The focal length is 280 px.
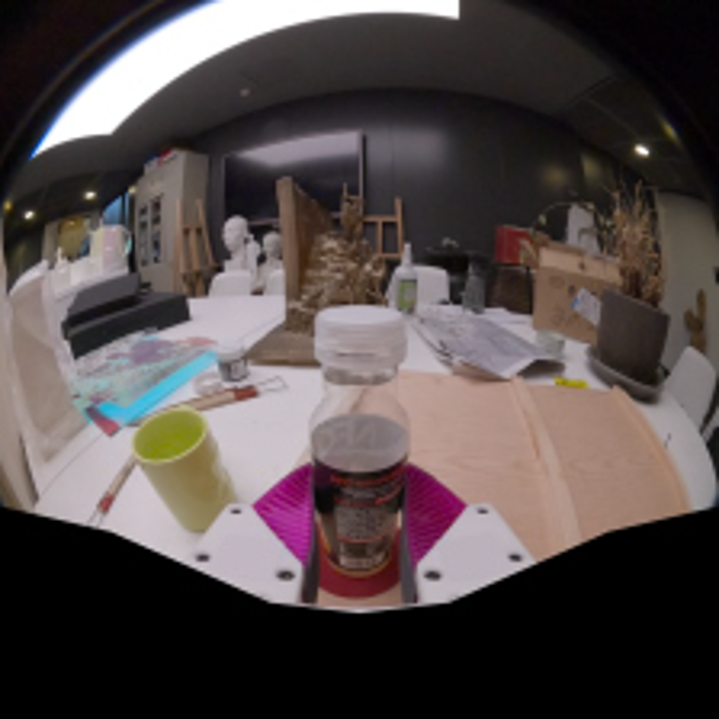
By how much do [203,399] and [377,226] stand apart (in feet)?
7.423

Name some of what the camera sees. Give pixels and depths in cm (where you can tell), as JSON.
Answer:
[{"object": "brown sheet", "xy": [540, 438], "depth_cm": 29.5}, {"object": "clear plastic bottle", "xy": [361, 444]}, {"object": "yellow-green cup", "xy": [184, 470], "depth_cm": 17.0}, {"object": "plant pot", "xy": [630, 338]}, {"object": "white table", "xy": [97, 483]}, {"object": "colourful booklet", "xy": [142, 377], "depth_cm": 40.0}]

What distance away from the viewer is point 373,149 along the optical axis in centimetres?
200.5

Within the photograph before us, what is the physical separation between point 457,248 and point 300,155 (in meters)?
1.681

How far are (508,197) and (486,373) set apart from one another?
234.6 cm

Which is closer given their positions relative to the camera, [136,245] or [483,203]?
[483,203]

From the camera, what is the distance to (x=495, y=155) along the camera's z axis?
1.807 metres

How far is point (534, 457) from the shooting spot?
0.285 meters

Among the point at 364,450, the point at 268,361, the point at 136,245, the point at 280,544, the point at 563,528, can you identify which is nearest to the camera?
the point at 280,544

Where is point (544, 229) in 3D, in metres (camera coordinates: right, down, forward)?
(1.710, -1.202, 1.992)

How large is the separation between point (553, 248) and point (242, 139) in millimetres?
3041

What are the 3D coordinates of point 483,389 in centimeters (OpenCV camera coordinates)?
(21.0, 5.5, 45.1)

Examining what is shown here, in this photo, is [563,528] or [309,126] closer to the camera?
[563,528]

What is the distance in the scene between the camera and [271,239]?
2.312 meters

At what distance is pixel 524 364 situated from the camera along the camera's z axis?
484mm

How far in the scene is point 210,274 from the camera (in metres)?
2.590

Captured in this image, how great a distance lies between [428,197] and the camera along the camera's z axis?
6.919 ft

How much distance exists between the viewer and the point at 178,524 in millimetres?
192
